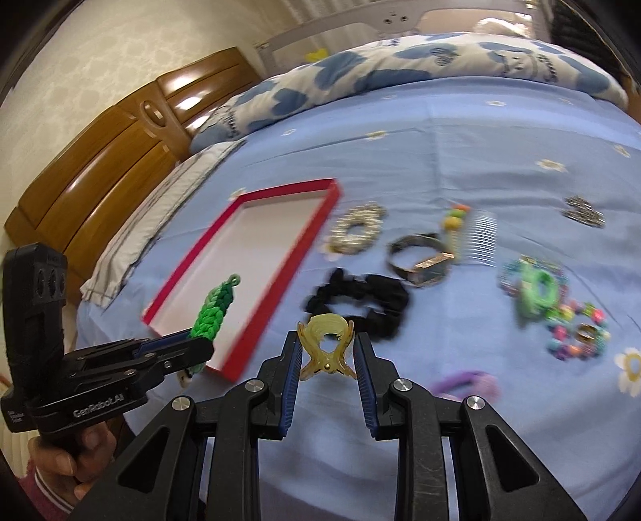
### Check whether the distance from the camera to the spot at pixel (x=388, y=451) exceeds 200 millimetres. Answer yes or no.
No

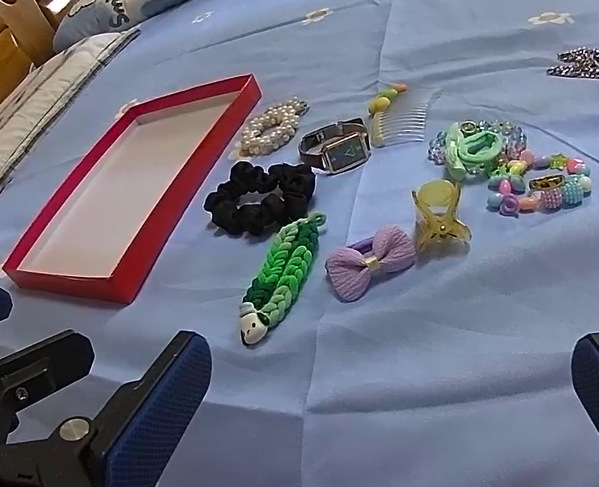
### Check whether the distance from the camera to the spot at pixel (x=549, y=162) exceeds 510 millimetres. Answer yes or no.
No

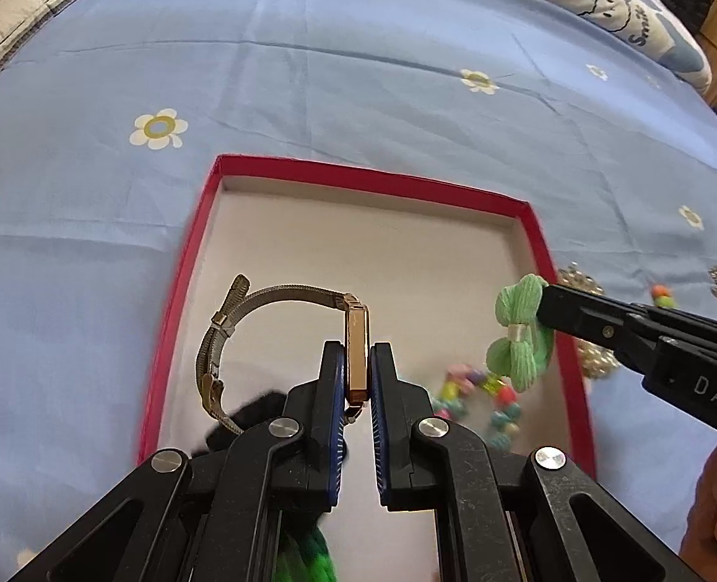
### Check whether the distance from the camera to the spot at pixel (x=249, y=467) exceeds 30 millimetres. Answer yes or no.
Yes

